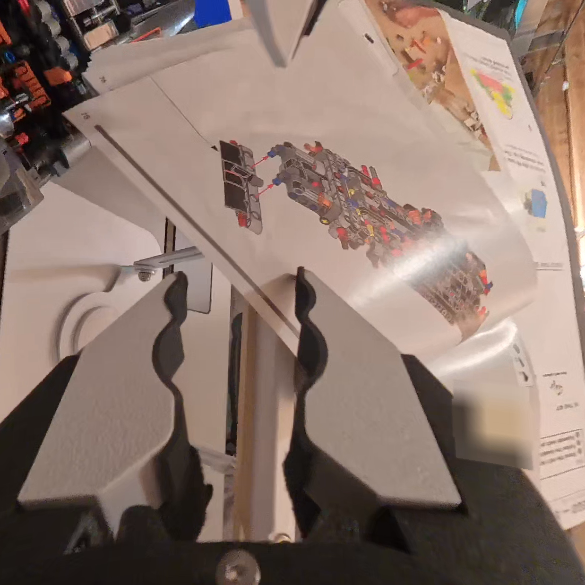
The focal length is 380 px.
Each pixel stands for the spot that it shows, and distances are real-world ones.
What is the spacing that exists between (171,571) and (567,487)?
37.9 cm

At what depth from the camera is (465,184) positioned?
0.257m

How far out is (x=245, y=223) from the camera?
0.157 meters

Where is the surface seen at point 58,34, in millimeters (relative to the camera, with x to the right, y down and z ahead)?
(-129, -140, 199)

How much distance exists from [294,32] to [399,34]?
21.2cm

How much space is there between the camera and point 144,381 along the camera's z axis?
0.259ft

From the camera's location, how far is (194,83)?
179 millimetres

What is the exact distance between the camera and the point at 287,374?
194 millimetres

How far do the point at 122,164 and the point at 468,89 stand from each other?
287mm

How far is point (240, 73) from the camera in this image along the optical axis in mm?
197

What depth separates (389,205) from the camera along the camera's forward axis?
20.9 centimetres

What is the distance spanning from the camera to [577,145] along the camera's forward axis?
5.368 meters

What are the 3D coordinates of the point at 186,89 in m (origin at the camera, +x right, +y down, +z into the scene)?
(-0.051, -0.093, 0.175)

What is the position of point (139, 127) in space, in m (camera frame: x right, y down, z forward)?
(-0.065, -0.068, 0.153)

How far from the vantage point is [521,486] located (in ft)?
0.226
